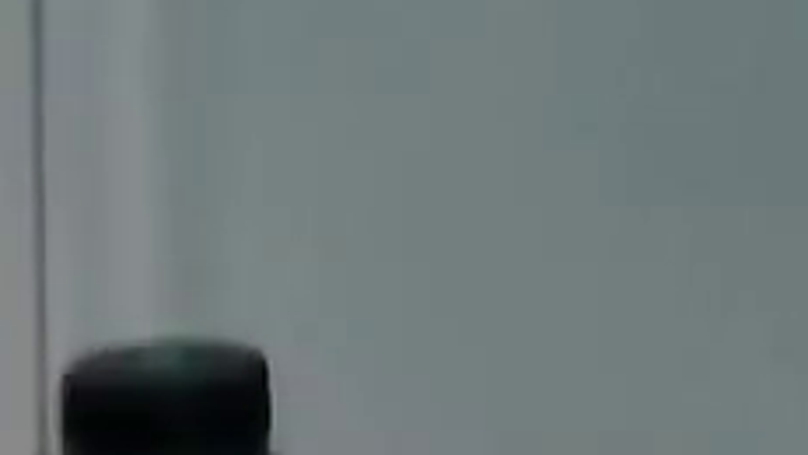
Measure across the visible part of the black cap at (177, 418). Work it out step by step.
Real size ~ 2.8 cm
Edges: (61, 418), (271, 418)
Size in the image = 271 - 61 = 210 px
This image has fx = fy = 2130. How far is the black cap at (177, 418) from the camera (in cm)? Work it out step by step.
Depth = focal length * real size / size in the image = 2130 * 2.8 / 210 = 28.4 cm
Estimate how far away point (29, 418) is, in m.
0.600
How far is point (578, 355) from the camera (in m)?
0.484
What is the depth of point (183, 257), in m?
0.557
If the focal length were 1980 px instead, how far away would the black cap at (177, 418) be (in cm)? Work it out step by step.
Depth = focal length * real size / size in the image = 1980 * 2.8 / 210 = 26.4 cm
